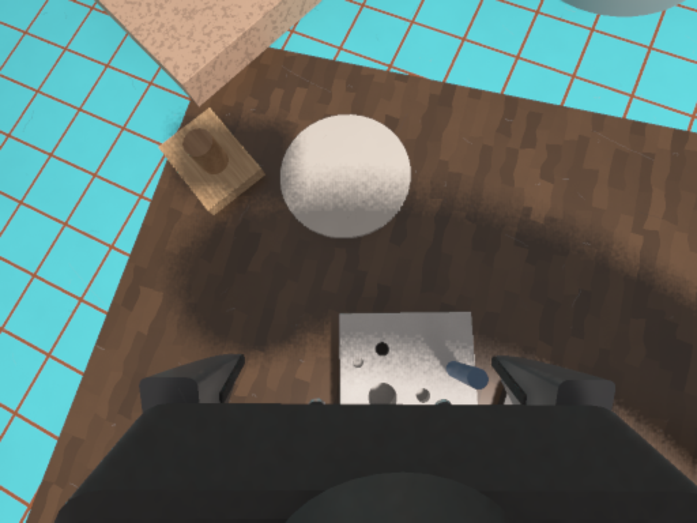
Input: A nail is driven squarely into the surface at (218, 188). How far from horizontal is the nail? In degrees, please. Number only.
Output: 90
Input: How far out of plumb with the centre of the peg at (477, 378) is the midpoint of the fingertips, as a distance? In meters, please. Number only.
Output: 0.05
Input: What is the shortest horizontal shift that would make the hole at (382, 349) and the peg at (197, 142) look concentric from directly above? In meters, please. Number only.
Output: 0.18
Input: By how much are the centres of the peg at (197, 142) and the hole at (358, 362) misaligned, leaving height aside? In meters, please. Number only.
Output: 0.17
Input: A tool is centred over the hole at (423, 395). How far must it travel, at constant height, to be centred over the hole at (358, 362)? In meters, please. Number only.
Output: 0.04
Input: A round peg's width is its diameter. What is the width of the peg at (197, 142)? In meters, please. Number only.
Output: 0.02
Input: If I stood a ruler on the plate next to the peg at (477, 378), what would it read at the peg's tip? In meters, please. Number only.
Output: 0.05
